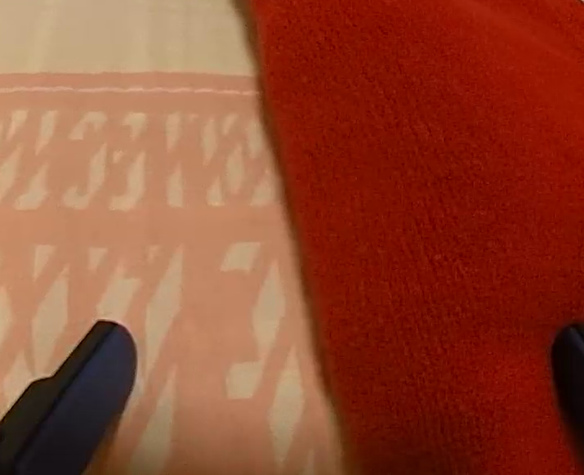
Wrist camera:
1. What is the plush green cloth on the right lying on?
The plush cloth is red, not green, and it lies on a pink and cream patterned fabric.
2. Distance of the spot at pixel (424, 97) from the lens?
11.9 cm
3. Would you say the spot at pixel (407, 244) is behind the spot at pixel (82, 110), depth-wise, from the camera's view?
no
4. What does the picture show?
It shows a close-up of a plush red cloth lying on a pink and cream patterned fabric, with dark gripper tips at the sides.
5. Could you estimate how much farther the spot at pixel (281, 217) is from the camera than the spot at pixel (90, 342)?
4.7 cm
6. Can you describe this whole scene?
A piece of thick red fabric with a soft, textured surface covers the right side of the view. It lies on a pale cloth with a pink and cream geometric pattern and a light stitched line near the top. Dark gripper fingertips poke in at the lower left and right edges.
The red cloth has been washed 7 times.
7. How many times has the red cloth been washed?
The red cloth has been washed 7 times.
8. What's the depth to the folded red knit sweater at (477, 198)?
11.0 cm
